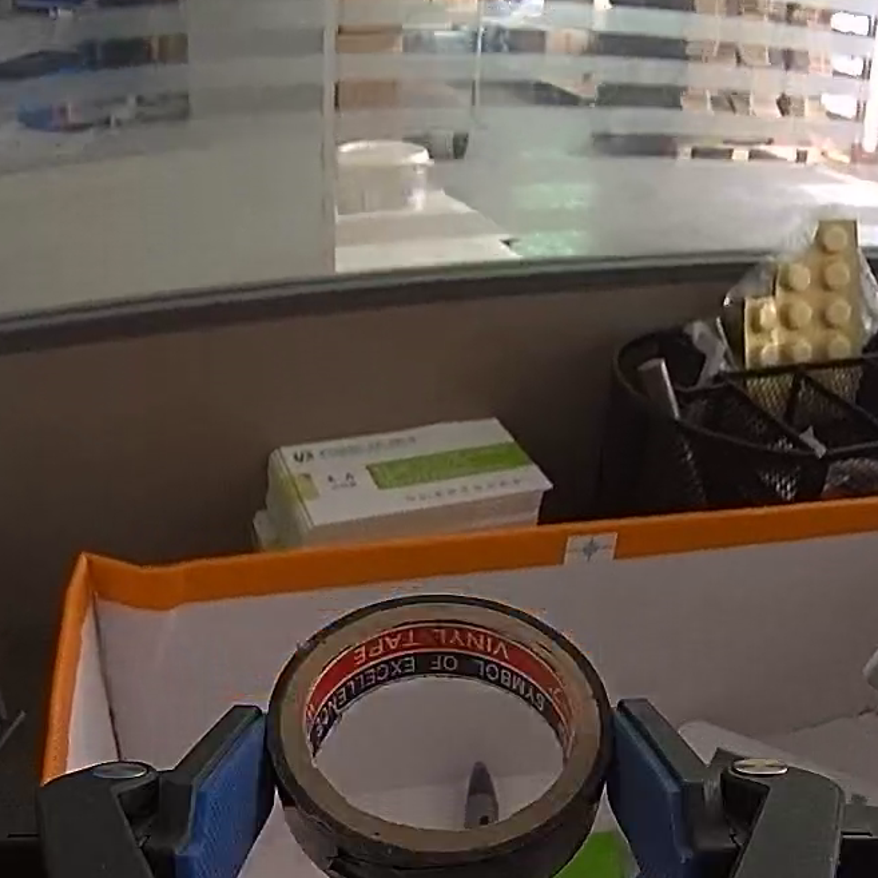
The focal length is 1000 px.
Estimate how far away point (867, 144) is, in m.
0.411
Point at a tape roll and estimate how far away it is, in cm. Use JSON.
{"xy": [418, 871], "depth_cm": 12.5}
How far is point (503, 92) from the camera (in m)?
0.344
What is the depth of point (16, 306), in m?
0.320
